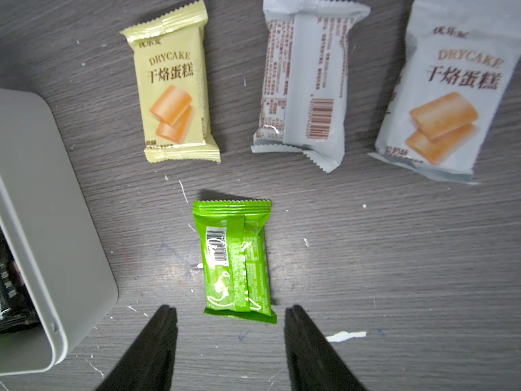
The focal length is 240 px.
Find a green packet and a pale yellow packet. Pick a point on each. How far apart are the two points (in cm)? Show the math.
Green packet: at (229, 222), depth ≈ 16.4 cm
Pale yellow packet: at (166, 41), depth ≈ 14.5 cm
Difference in the image plane ≈ 11.2 cm
Depth difference = 16.4 - 14.5 = 1.9 cm
Total distance = √(difference in the image plane² + depth difference²) = √(11.2² + 1.9²) = 11.4 cm
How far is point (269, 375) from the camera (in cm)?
19.3
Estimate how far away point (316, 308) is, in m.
0.172
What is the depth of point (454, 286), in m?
0.148
